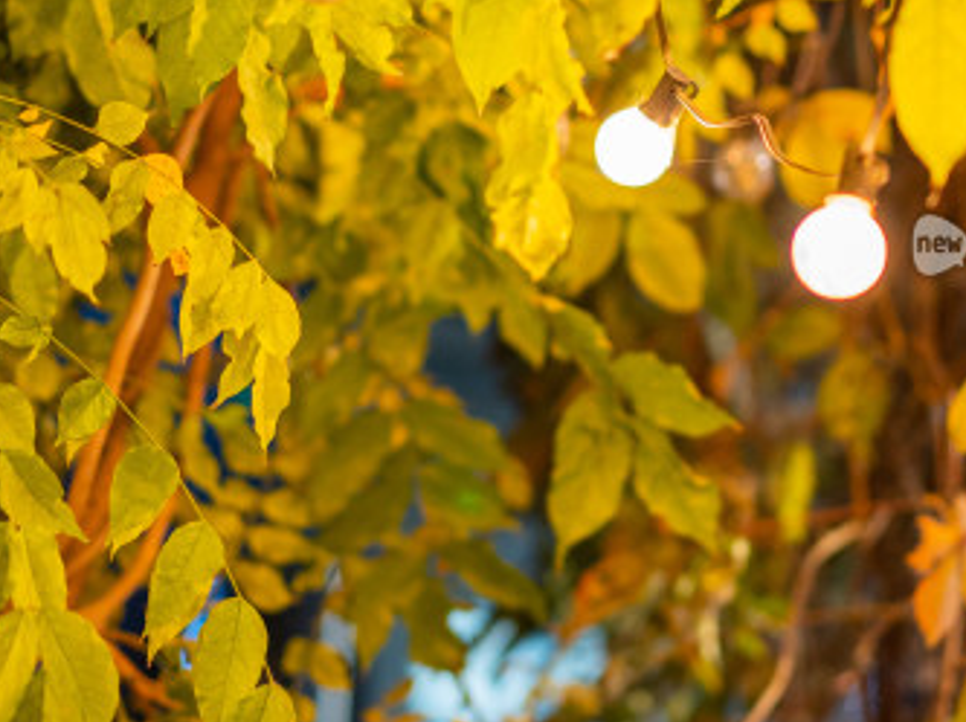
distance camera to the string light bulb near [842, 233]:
1323 mm
